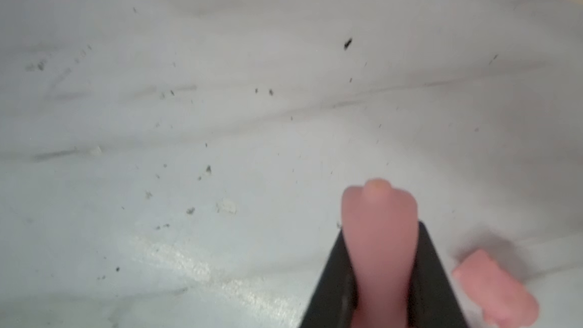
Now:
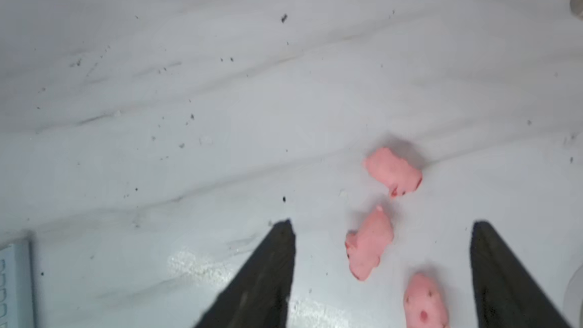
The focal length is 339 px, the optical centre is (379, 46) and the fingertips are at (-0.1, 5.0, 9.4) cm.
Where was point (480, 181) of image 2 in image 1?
out of view
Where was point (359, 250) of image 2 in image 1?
out of view
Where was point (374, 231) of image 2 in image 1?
out of view
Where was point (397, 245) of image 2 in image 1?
out of view
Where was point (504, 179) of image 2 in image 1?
out of view
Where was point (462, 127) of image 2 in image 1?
[576, 231]
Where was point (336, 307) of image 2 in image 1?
out of view
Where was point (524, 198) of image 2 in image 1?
out of view
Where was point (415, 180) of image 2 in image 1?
[533, 313]
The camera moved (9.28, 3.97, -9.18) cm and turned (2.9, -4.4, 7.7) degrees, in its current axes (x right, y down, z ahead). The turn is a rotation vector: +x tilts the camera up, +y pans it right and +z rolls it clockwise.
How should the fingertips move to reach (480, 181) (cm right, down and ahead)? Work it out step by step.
In image 1: out of view, so can't triangulate
Depth ≈ 29.3 cm
Right of the camera ≈ 8.7 cm
Down from the camera ≈ 10.9 cm
Offset = (right, down, depth) - fingertips = (8.7, 10.9, 29.3) - (-0.1, 5.0, 9.4) = (8.8, 5.9, 19.9) cm
Would closing now pinch that exact spot? no
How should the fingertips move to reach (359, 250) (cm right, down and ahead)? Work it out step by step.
In image 1: out of view, so can't triangulate
Depth ≈ 25.7 cm
Right of the camera ≈ -1.6 cm
Down from the camera ≈ 14.5 cm
Offset = (right, down, depth) - fingertips = (-1.6, 14.5, 25.7) - (-0.1, 5.0, 9.4) = (-1.5, 9.5, 16.3) cm
Would closing now pinch that exact spot? no
